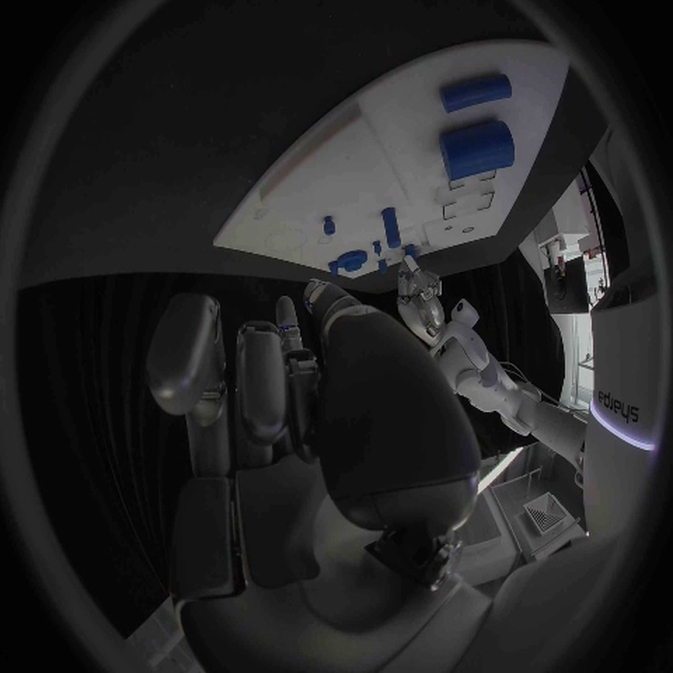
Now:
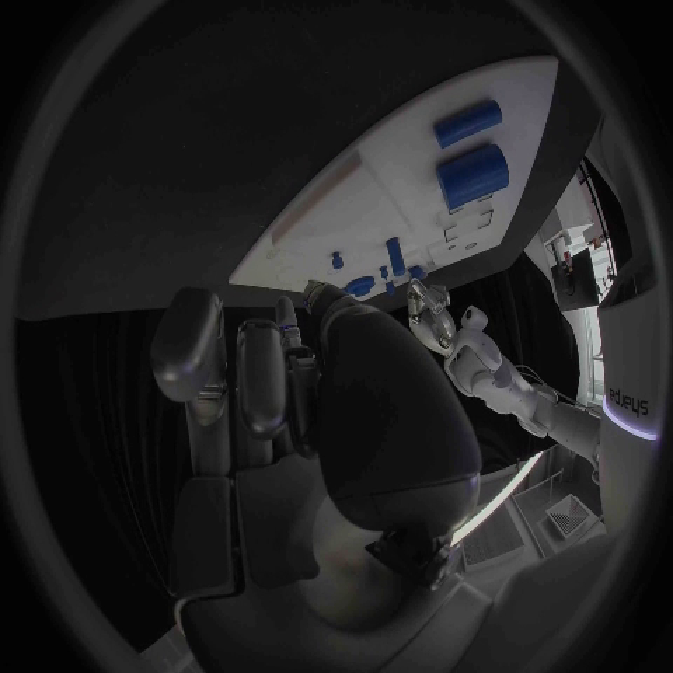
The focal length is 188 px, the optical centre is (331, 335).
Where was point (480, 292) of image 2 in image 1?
[471, 280]
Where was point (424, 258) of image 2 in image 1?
[419, 237]
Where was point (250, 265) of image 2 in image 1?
[236, 225]
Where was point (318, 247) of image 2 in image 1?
[310, 209]
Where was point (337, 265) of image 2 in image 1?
[328, 231]
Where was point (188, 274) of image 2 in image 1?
[171, 233]
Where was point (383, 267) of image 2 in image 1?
[377, 241]
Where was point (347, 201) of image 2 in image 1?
[343, 157]
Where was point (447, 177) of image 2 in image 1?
[451, 145]
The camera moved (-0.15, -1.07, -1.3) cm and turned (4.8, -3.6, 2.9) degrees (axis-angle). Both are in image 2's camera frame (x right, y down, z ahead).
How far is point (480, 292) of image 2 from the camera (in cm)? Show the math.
Match in image 1: (471, 280)
Lens distortion: too large to triangulate
Estimated depth ~ 99.9 cm
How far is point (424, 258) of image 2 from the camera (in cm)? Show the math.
Match in image 1: (419, 237)
Lens distortion: too large to triangulate
Estimated depth ~ 32.2 cm
